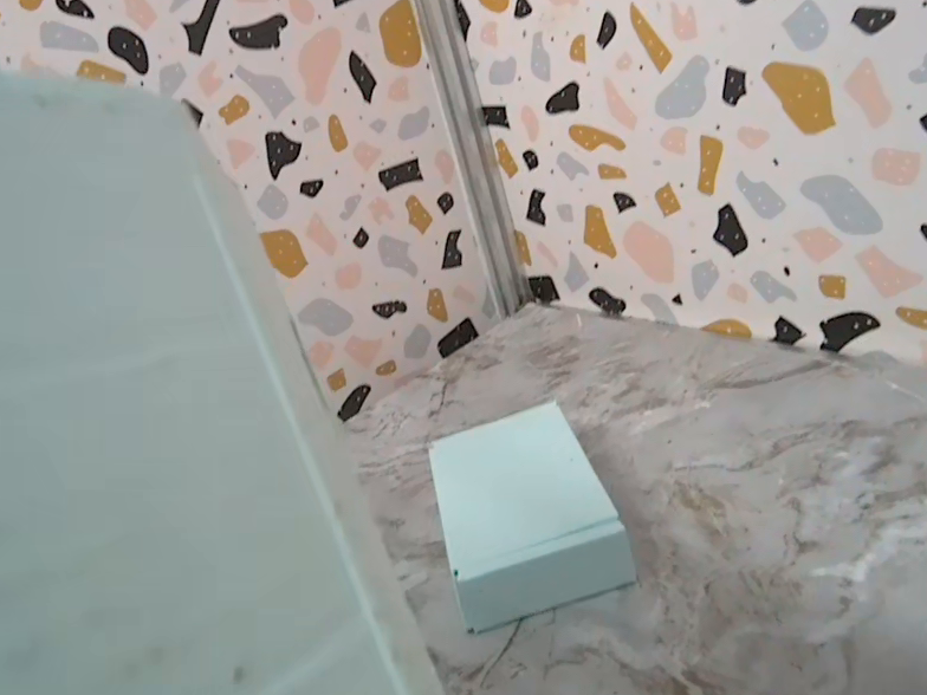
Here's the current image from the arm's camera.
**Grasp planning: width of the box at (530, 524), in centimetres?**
10.1 centimetres

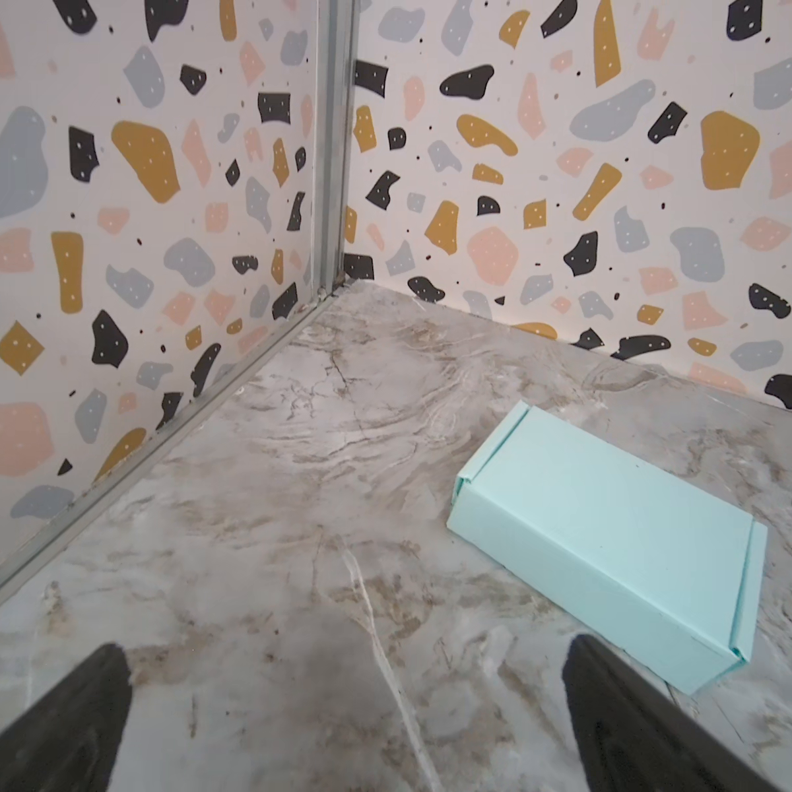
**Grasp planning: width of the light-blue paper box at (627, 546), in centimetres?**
11.1 centimetres

